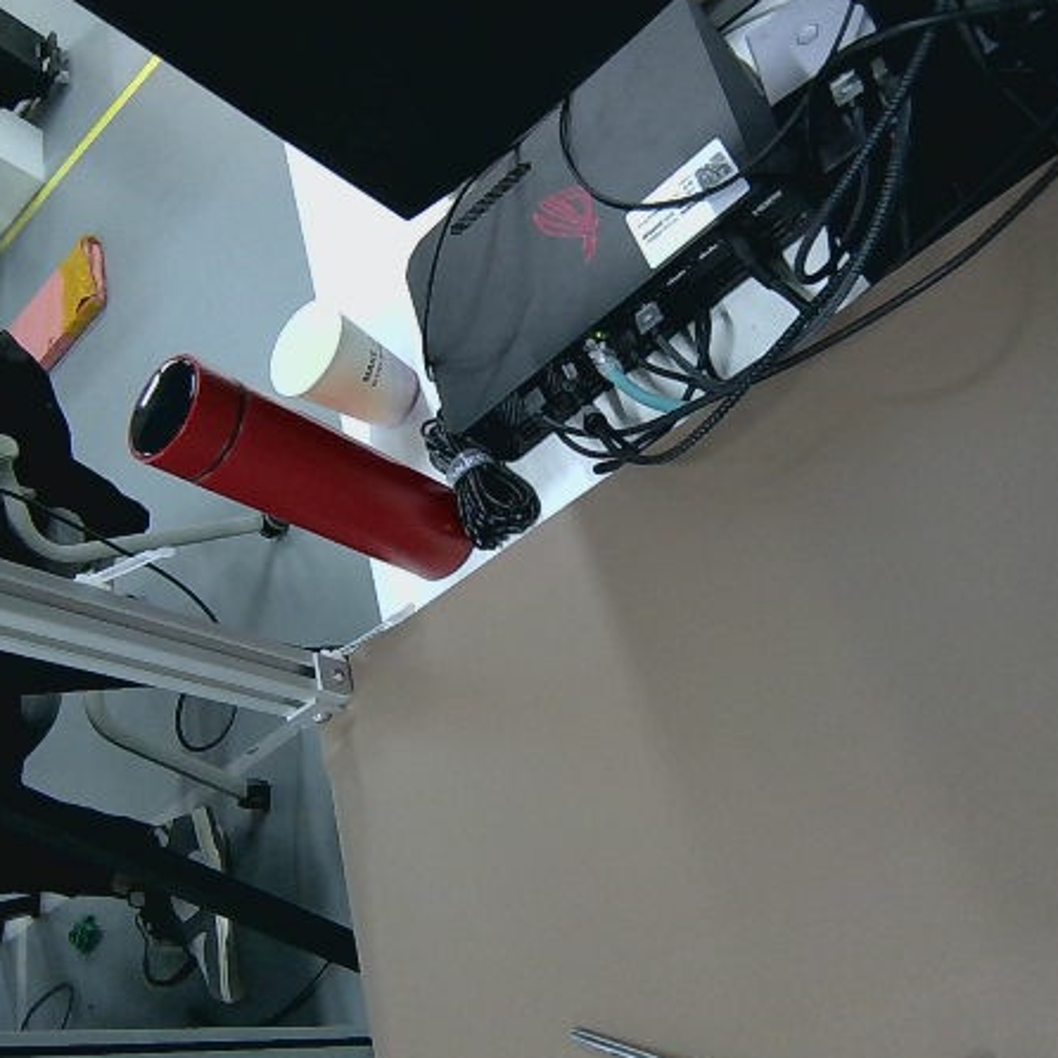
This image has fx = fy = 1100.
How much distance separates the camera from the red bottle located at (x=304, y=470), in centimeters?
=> Somewhere near 65.0 cm.
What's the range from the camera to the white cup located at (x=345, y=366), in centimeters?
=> The camera is 78.0 cm from the white cup located at (x=345, y=366).
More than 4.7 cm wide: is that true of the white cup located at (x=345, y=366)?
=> yes
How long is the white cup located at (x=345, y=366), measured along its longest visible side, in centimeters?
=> It measures roughly 10.7 cm.
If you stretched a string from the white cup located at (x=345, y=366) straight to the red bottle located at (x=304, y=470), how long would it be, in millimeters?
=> Around 154 mm, point to point.
